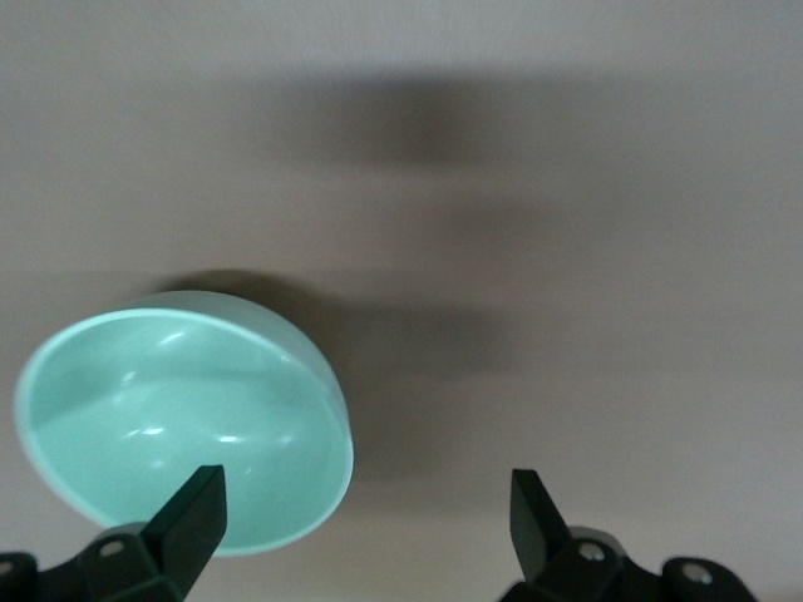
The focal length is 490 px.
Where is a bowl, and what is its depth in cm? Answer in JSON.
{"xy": [171, 383], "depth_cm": 23.9}
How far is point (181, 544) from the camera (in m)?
0.120
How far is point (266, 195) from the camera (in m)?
0.208
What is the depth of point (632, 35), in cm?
17.9
